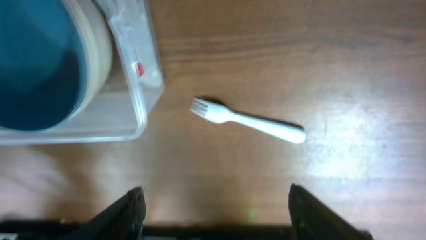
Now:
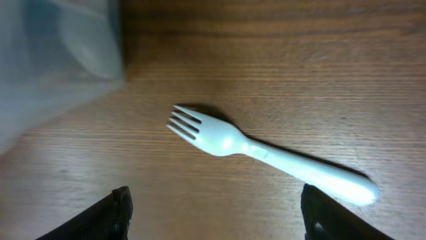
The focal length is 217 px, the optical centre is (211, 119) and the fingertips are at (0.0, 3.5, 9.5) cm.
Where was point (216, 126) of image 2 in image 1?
[216, 107]
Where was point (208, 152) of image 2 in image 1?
[212, 121]
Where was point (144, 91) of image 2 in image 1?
[176, 92]
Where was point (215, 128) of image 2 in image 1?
[216, 108]
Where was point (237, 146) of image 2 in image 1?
[229, 116]
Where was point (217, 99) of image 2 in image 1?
[216, 92]
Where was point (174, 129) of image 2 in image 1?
[193, 110]
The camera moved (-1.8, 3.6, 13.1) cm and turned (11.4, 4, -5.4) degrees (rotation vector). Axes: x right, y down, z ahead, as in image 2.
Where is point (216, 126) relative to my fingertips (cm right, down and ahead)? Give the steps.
Same point in image 1: (216, 107)
Lens distortion: small
Without the rotation = (216, 107) rotated by (-11.4, -4, 5.4) degrees = (200, 150)
Disparity in y = 150 − 126 = 24 px
Pixels from centre = 150 − 119 = 31 px
Depth = (focal length × move down − pixels from centre × move ahead) ÷ disparity = (217 × 3.6 − 31 × 13.1) ÷ 24 = (781.2 − 406.1) ÷ 24 = 375.1 ÷ 24 = 15.6 cm
Right of the camera = (x − centre x) × depth ÷ focal length = (216 − 211) × 15.6 ÷ 217 = 0.4 cm
Down from the camera = (y − centre y) × depth ÷ focal length = (126 − 119) × 15.6 ÷ 217 = 0.5 cm
Offset = (right, down, depth) − fingertips = (0.4, 0.5, 15.6) − (0.0, 3.5, 9.5) = (0.4, -3.0, 6.1) cm
If I closed now, would that point be between the fingertips? no
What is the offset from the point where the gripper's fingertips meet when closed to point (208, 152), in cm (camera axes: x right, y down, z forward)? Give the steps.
Same point in image 1: (212, 121)
Lens distortion: small, but there's too little parallax to triangulate reliably
Estimated depth ≈ 15.4 cm
Right of the camera = (x − centre x) × depth ÷ focal length = (208 − 211) × 15.4 ÷ 217 = -0.2 cm
Down from the camera = (y − centre y) × depth ÷ focal length = (152 − 119) × 15.4 ÷ 217 = 2.3 cm
Offset = (right, down, depth) − fingertips = (-0.2, 2.3, 15.4) − (0.0, 3.5, 9.5) = (-0.2, -1.2, 5.9) cm
If I closed now, would that point be between the fingertips? no
